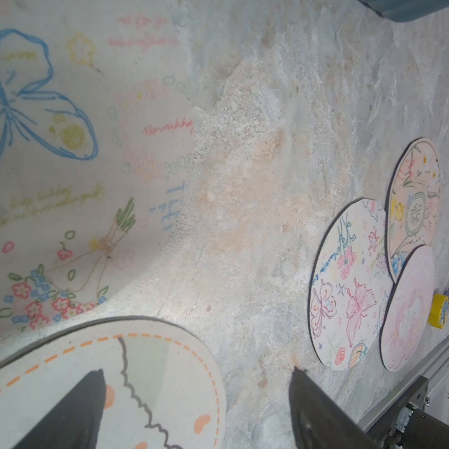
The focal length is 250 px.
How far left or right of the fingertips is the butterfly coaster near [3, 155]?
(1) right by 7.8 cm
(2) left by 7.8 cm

2

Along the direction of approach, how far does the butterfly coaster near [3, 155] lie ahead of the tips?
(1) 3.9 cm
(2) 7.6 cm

1

